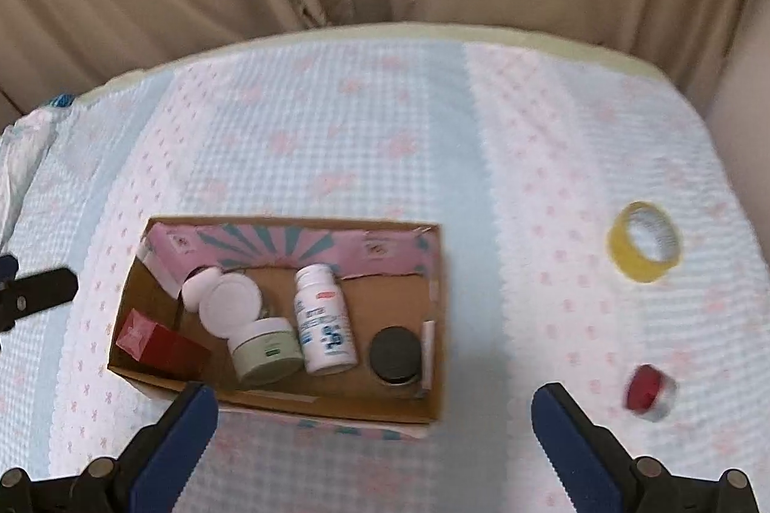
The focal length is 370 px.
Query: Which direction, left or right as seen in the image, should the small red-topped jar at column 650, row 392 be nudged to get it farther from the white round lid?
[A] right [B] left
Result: A
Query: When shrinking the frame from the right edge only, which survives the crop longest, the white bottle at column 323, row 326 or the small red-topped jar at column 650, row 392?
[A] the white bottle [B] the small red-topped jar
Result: A
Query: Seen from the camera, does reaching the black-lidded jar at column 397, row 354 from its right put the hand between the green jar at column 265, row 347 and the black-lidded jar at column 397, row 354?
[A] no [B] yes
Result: A
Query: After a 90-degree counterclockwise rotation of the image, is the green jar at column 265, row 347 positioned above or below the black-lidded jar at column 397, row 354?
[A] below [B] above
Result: A
